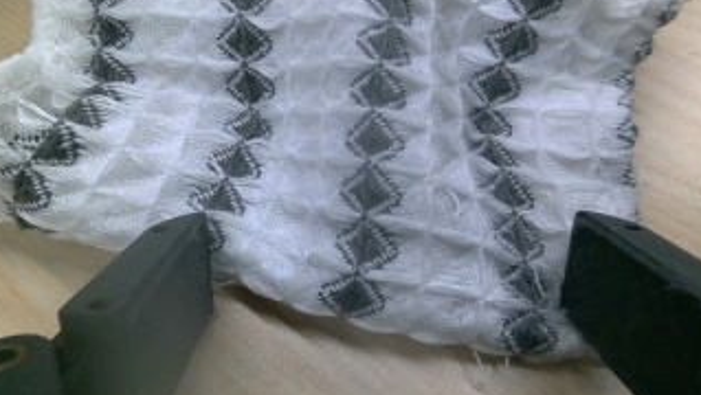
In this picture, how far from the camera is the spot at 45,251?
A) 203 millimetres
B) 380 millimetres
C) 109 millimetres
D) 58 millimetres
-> C)
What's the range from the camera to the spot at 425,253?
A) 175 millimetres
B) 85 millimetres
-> B)
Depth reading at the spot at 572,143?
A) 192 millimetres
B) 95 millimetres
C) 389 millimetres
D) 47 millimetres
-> B)
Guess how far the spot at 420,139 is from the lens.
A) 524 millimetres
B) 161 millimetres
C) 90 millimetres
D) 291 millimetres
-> C)
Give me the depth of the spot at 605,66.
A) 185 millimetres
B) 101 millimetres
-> B)
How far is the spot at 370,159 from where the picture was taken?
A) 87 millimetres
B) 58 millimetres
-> A)
